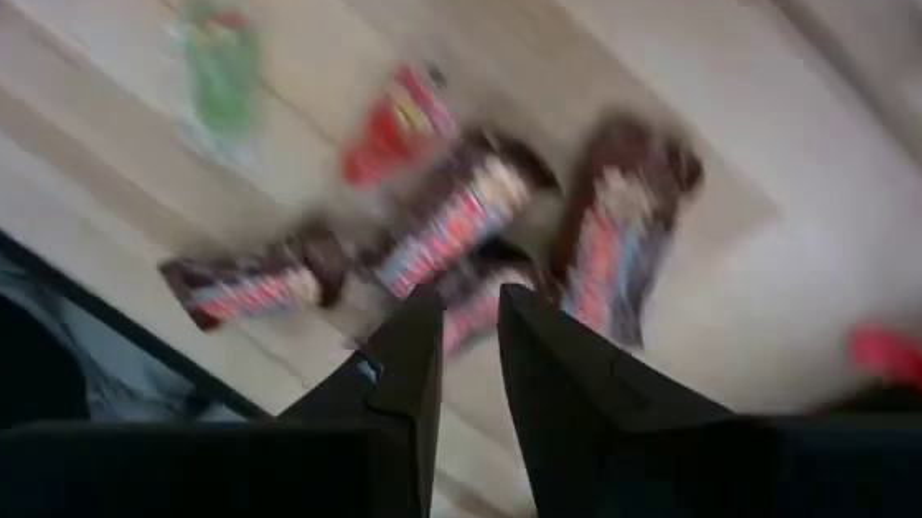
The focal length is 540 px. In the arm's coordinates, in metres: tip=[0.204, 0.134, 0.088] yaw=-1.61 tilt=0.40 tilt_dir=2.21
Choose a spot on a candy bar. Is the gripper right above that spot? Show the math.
Candy bar: pixel (637, 180)
Spot straight below the gripper: (551, 127)
Offset right in the picture ≈ 0.030 m
Offset up in the picture ≈ -0.007 m
Picture right, in the arm's axes = (cos(yaw), sin(yaw)) = (cos(-1.61), sin(-1.61)) = (-0.039, -0.999)
Picture up, in the arm's axes = (-sin(yaw), cos(yaw)) = (0.999, -0.039)
Move = offset right * picture right + offset up * picture up = 0.030 * (-0.039, -0.999) + (-0.007) * (0.999, -0.039) = (-0.008, -0.030) m
Goal = tip + move = (0.204, 0.134) + (-0.008, -0.030) = (0.196, 0.104) m
Distance to move = sqrt((-0.008)^2 + (-0.030)^2) = 0.031 m
Lined up (within 0.02 m)? 0.031 >= 0.02, so no
